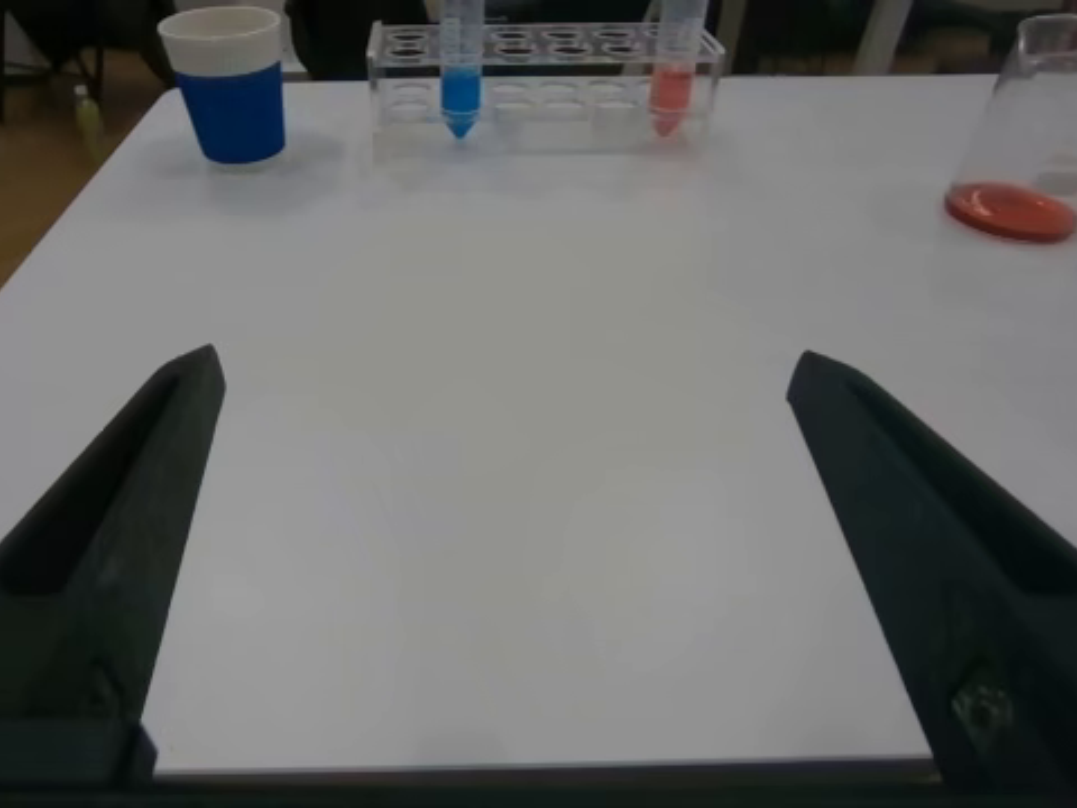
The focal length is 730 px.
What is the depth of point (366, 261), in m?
0.416
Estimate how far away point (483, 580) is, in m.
0.255
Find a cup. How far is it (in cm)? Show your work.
Position in the image: (221, 41)
Edges: (180, 90), (281, 83)
Span in pixels = sqrt((281 - 180)^2 + (90 - 83)^2) = 101 px
Physical span: about 6.5 cm
Depth = focal length * physical span / span in pixels = 730 * 6.5 / 101 = 47.0 cm
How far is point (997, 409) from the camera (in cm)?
31.9
